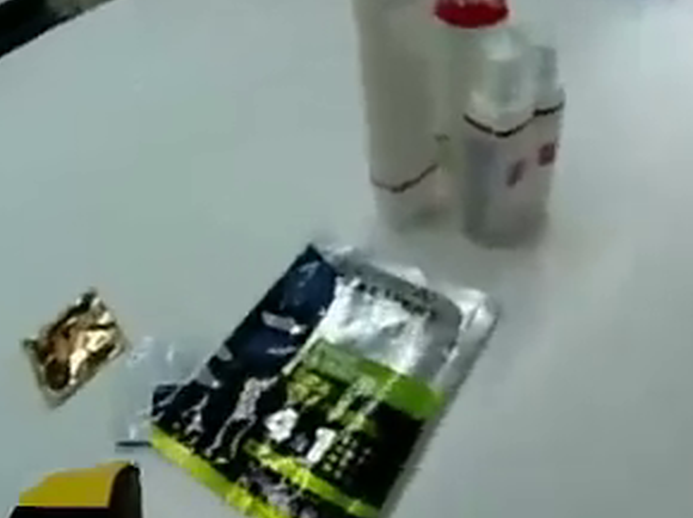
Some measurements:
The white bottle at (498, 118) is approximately 3 cm in width.
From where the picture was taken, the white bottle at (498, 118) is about 24 cm away.
